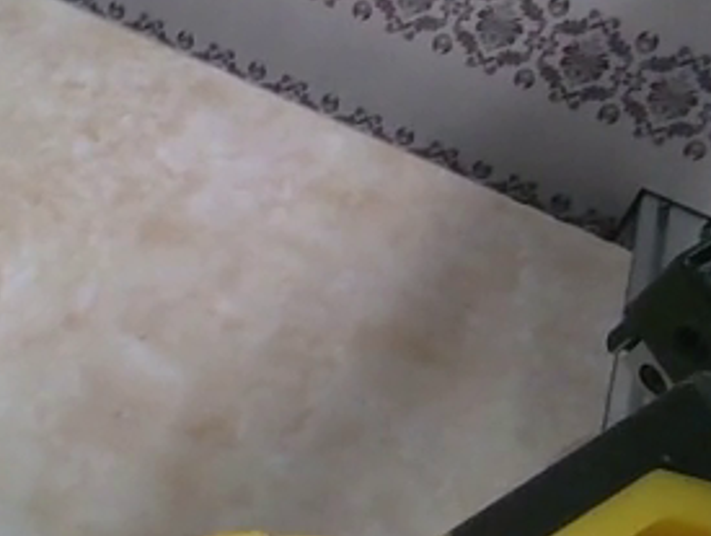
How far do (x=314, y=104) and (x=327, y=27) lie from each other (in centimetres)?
6.3

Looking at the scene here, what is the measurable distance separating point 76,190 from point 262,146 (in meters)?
0.127

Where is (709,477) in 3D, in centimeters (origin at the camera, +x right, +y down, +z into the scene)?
(3.7, 2.2, 11.3)

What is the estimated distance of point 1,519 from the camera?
395 mm

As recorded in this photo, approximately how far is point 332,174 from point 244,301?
13.1 cm

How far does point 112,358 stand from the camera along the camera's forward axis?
1.540 feet

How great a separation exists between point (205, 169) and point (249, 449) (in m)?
0.197

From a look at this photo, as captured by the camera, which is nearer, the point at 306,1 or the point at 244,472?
the point at 244,472

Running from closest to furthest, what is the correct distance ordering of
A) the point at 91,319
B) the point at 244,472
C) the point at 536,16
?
the point at 244,472, the point at 91,319, the point at 536,16

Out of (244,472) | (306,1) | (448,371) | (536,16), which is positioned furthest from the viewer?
(306,1)

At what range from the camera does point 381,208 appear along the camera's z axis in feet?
2.009

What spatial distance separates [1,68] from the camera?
1.979 feet

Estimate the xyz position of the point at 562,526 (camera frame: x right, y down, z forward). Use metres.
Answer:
(0.022, 0.027, 0.112)

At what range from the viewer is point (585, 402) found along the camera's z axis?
542mm

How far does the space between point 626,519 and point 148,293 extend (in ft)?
1.362

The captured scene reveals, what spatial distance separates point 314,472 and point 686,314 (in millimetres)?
328

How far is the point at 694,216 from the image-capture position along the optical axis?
707 mm

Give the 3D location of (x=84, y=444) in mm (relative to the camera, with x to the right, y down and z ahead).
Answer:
(-117, 75, 431)

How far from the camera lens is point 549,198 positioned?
0.734 metres

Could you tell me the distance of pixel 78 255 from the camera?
511 millimetres

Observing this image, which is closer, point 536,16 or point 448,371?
point 448,371

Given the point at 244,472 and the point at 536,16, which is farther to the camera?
the point at 536,16

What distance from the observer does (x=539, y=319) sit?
1.906ft
